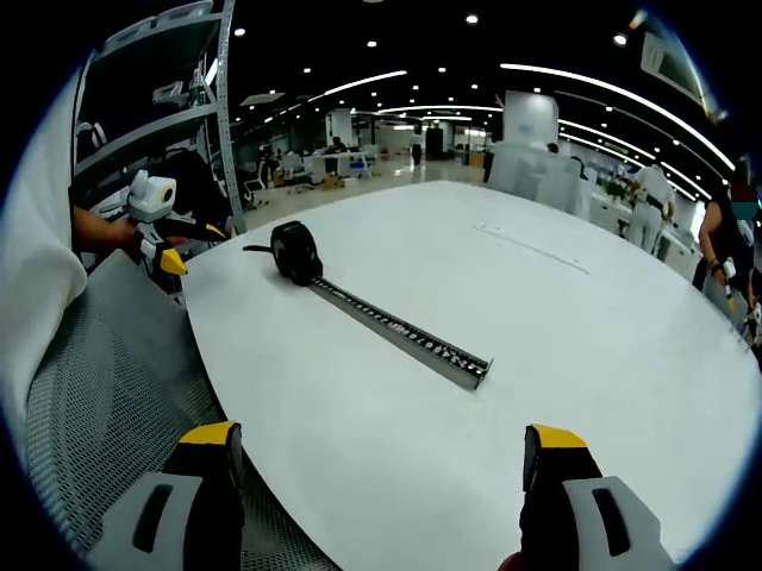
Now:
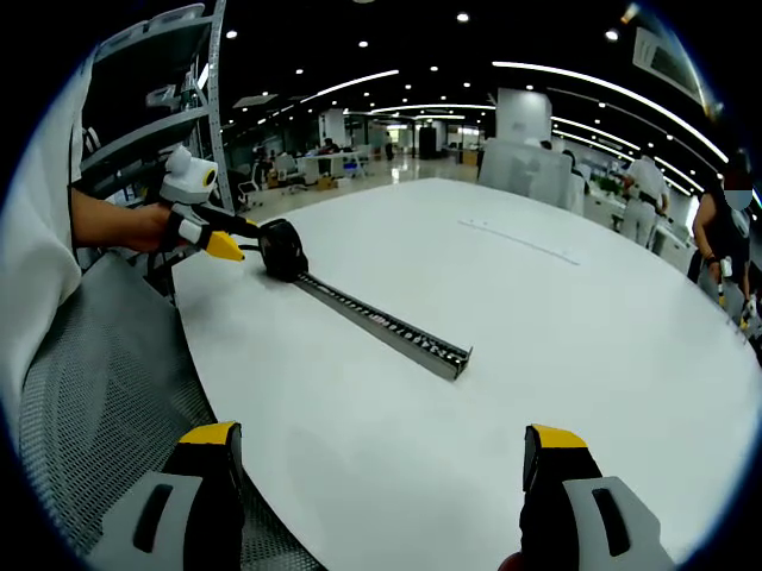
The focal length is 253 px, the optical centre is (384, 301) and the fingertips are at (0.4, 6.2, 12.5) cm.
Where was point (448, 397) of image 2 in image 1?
[465, 406]
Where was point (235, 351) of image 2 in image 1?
[244, 352]
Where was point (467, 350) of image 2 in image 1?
[487, 361]
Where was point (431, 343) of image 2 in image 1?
[452, 353]
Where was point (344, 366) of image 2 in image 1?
[357, 372]
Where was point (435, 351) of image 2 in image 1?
[456, 361]
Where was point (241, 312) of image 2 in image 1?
[252, 313]
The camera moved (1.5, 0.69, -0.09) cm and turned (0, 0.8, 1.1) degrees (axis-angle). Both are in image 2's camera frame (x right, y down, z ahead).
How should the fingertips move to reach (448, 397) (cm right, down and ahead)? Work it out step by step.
Match in image 1: (465, 406)
Lens distortion: too large to triangulate
Depth by eye ≈ 19.1 cm
Right of the camera ≈ 5.2 cm
Down from the camera ≈ 7.9 cm
From the fingertips = (right, down, depth) − fingertips = (5.2, 7.9, 19.1) − (0.4, 6.2, 12.5) = (4.8, 1.7, 6.6) cm
Would closing now pinch that exact spot? no
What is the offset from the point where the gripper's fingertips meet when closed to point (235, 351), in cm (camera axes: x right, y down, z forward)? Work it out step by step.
Match in image 1: (244, 352)
Lens distortion: too large to triangulate
Depth by eye ≈ 23.4 cm
Right of the camera ≈ -16.1 cm
Down from the camera ≈ 5.4 cm
From the fingertips = (right, down, depth) − fingertips = (-16.1, 5.4, 23.4) − (0.4, 6.2, 12.5) = (-16.5, -0.8, 10.9) cm
Would closing now pinch that exact spot? no
